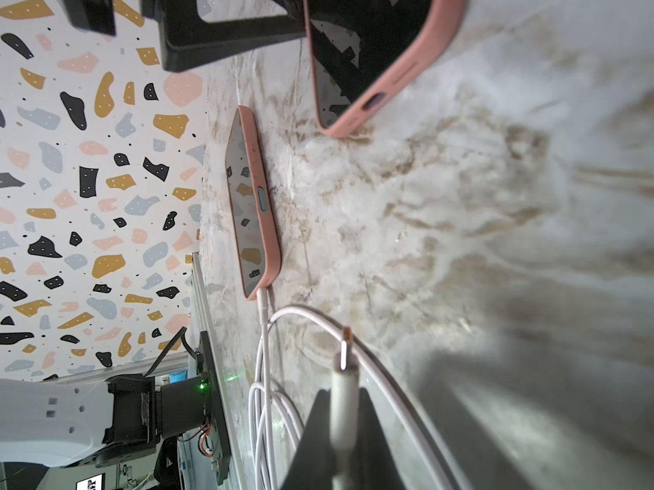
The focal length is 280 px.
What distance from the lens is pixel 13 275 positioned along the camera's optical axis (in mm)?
533

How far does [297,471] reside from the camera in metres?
0.063

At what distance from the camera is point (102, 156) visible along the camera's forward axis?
504 mm

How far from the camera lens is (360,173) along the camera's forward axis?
12.2 centimetres

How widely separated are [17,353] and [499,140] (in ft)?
2.833

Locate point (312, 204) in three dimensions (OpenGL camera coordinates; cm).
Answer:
(-0.8, 2.2, -16.1)

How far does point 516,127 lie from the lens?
0.067 meters

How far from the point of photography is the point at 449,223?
8.5 cm

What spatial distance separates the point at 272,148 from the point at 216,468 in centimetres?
37.4

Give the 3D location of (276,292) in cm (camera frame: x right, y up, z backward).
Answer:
(-3.7, -3.2, -21.2)

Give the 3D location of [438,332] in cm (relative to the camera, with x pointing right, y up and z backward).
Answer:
(3.6, -2.6, -8.9)

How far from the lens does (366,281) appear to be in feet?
0.394

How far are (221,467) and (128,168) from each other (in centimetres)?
47.6

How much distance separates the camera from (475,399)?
0.257ft

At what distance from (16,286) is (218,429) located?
479 mm

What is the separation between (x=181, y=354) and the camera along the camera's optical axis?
2.466 feet

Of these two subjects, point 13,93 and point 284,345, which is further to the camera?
point 13,93

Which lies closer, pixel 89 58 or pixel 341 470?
pixel 341 470

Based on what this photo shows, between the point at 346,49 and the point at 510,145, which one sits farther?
the point at 346,49

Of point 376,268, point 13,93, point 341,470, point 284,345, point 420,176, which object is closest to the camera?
point 341,470

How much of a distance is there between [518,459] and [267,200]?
0.191 meters

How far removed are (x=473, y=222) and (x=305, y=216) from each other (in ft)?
0.349

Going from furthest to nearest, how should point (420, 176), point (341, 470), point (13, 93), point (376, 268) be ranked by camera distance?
point (13, 93) → point (376, 268) → point (420, 176) → point (341, 470)
